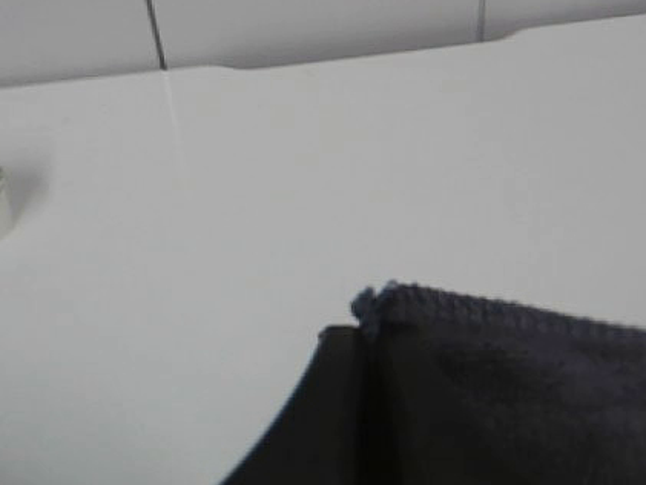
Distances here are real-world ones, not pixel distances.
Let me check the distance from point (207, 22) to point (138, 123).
156 millimetres

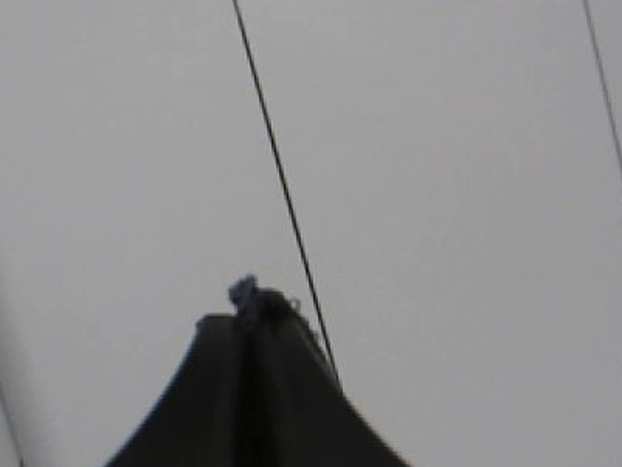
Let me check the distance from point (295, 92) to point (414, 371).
331 millimetres

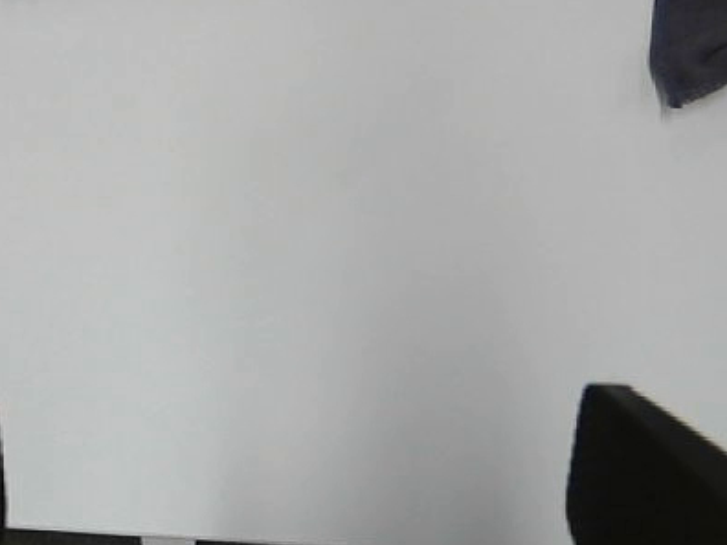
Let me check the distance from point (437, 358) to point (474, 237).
56 millimetres

